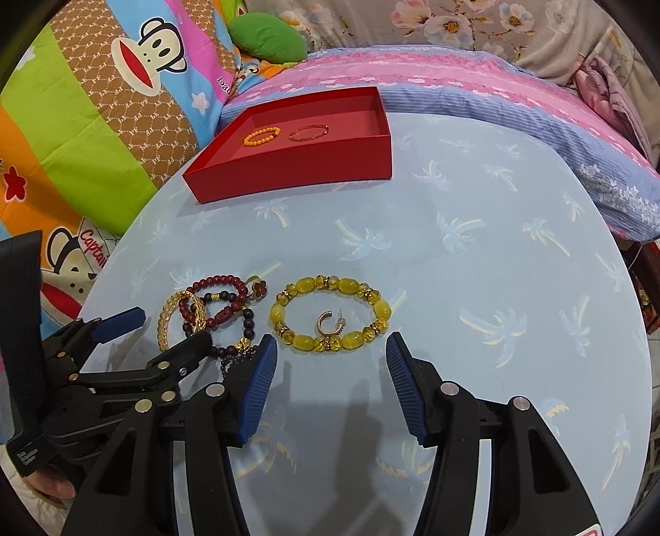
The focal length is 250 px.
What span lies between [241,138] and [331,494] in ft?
1.563

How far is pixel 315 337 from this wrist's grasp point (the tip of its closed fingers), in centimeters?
3.8

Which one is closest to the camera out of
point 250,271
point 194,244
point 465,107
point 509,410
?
point 509,410

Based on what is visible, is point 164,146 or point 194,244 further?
point 164,146

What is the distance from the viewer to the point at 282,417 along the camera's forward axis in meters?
0.137

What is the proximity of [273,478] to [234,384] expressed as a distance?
8.8cm

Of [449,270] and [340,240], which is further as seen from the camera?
[340,240]

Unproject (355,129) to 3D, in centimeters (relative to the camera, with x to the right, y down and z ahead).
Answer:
(3.6, -22.1, 33.6)

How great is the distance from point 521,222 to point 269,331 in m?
0.237

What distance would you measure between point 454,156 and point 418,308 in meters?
0.211

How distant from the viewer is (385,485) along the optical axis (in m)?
0.104

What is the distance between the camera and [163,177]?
372 millimetres

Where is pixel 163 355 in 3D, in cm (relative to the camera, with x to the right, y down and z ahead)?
(-9.5, 4.4, 11.7)

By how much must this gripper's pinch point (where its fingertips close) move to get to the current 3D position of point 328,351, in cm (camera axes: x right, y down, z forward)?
(-0.3, 1.0, 2.9)

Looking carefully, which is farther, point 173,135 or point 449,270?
point 173,135

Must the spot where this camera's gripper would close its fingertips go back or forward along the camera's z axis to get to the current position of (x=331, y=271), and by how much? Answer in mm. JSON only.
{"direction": "forward", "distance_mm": 63}

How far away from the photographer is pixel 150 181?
1.149ft

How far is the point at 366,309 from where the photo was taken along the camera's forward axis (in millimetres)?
170

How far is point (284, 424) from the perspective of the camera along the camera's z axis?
0.442 ft

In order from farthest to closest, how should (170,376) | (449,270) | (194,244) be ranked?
(194,244) > (449,270) > (170,376)

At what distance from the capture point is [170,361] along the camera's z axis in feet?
0.381

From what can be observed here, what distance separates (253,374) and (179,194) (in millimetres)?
350

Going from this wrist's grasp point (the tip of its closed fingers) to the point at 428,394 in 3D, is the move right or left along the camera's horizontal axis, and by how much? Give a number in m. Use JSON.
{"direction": "right", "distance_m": 0.032}

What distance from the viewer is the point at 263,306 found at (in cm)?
18.7

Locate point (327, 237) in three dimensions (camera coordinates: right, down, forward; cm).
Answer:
(-0.3, -3.4, 21.3)

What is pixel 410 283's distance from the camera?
0.572 feet

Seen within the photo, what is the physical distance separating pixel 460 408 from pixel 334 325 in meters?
0.110
